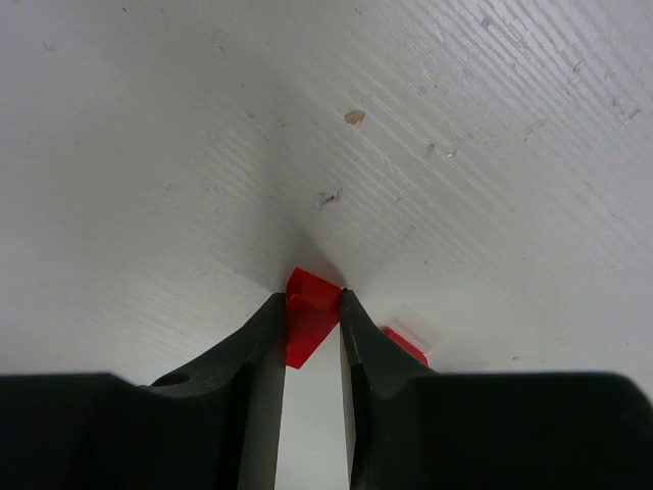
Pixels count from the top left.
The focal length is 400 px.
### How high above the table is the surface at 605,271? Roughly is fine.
Around 0 cm.

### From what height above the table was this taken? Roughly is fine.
Around 12 cm.

